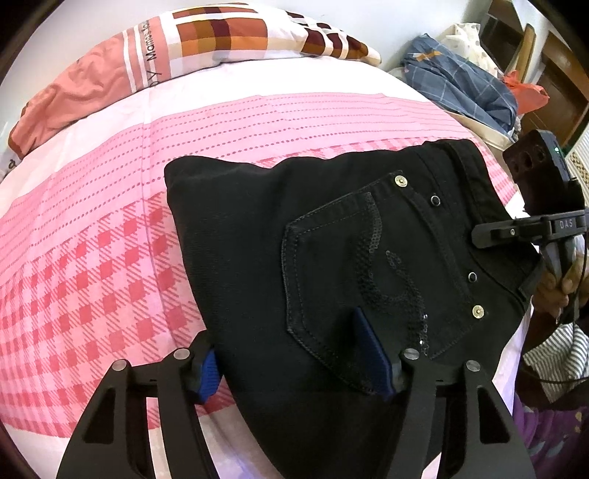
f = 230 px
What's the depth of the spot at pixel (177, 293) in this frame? The depth is 15.4 centimeters.
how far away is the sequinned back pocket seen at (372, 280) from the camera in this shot Depth: 13.5 centimeters.
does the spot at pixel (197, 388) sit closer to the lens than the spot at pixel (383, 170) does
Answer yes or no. Yes.
